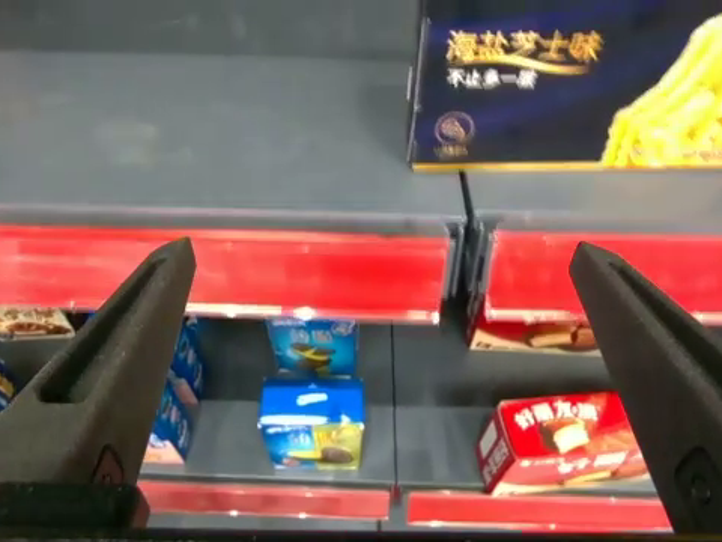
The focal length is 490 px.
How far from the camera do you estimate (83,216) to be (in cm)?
21.7

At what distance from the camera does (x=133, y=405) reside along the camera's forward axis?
0.086 m

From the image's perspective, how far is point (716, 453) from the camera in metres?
0.076

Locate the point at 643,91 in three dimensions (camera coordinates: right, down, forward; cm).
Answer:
(11.6, -7.4, 20.3)

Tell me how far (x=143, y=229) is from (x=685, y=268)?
238 mm

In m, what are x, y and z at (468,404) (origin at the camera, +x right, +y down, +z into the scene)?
(0.129, 0.161, 0.597)

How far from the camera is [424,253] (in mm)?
212

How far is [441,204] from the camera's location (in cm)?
22.0

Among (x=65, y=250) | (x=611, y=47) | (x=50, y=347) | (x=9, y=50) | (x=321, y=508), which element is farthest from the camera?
(x=50, y=347)

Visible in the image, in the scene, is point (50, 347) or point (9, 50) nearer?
point (9, 50)

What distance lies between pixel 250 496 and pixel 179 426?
0.358 ft

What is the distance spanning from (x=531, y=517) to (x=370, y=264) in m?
0.461

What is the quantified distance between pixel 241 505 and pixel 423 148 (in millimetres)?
478

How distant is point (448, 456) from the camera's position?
55.7cm

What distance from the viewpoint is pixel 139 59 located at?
0.997 ft

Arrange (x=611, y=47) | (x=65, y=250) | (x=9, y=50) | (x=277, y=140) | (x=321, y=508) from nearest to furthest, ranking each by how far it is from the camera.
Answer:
(x=611, y=47) → (x=65, y=250) → (x=277, y=140) → (x=9, y=50) → (x=321, y=508)

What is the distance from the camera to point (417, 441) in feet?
1.859

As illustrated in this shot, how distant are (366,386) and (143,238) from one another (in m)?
0.437

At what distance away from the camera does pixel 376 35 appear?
321 mm

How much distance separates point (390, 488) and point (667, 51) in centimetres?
48.6

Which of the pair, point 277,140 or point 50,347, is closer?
point 277,140

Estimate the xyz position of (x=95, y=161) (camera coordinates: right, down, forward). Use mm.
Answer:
(-132, -54, 240)
